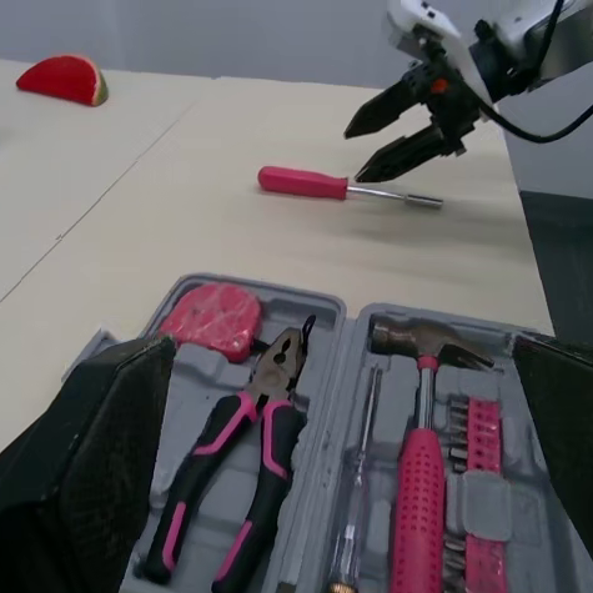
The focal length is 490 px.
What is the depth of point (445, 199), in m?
0.458
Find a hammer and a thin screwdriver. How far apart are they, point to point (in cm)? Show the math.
Hammer: at (430, 342), depth: about 29.8 cm
Thin screwdriver: at (280, 180), depth: about 45.0 cm
Gap across the image: about 16.7 cm
Depth gap = 45.0 - 29.8 = 15.2 cm
Straight-line distance = sqrt(gap across the image^2 + depth gap^2) = sqrt(16.7^2 + 15.2^2) = 22.6 cm
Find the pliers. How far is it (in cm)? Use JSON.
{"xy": [266, 393], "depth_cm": 27.0}
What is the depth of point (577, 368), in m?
0.079
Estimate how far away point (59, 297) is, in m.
0.353
